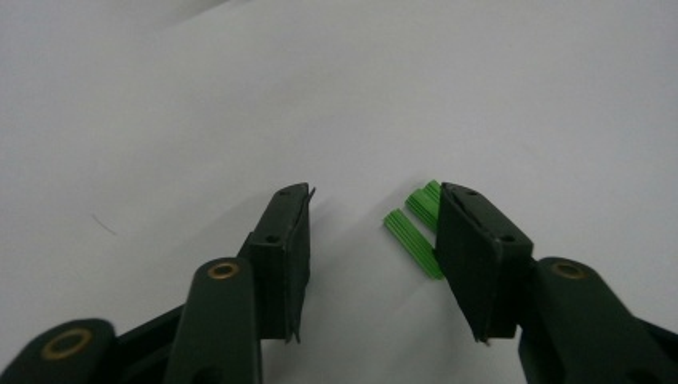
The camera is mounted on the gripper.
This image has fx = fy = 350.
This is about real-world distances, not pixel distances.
### How far do you reckon the spot at pixel x=363, y=104 is from the spot at pixel x=199, y=293? Roughly is fine.
10 cm.

### the depth at the spot at pixel x=533, y=157? Roughly is fine.
13 cm.

### Which one is less deep in the scene, the spot at pixel x=405, y=280 or the spot at pixel x=363, y=104?
The spot at pixel x=405, y=280.

